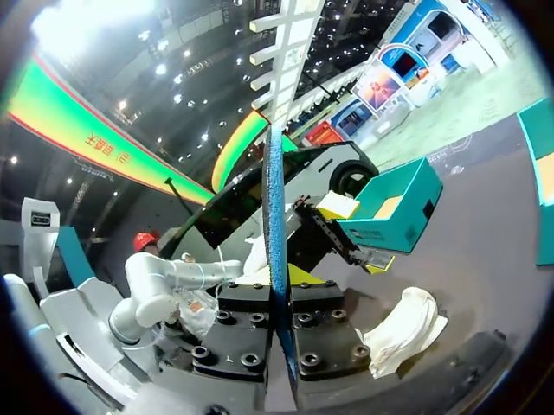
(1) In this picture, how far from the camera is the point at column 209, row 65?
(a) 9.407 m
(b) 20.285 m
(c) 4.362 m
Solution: c
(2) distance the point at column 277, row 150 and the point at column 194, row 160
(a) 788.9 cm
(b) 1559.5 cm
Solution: a
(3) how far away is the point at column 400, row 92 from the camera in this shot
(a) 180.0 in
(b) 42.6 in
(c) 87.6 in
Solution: a
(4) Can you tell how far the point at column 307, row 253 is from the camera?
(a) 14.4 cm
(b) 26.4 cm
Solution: b
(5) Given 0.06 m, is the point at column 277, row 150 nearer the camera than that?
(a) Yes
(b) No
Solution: b
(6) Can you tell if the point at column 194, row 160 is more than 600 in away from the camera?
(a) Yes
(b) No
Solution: b
